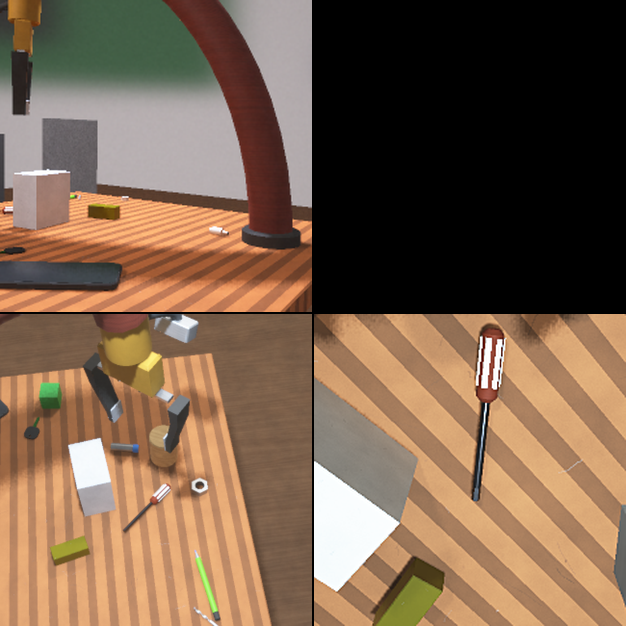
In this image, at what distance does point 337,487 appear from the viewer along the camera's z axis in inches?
10.28

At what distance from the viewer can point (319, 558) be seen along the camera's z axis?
27.7 centimetres

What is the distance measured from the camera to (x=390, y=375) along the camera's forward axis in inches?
13.15

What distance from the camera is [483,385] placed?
1.052 feet

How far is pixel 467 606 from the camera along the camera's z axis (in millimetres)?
400

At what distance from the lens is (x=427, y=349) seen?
32.7 centimetres

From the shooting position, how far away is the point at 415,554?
38.3 centimetres
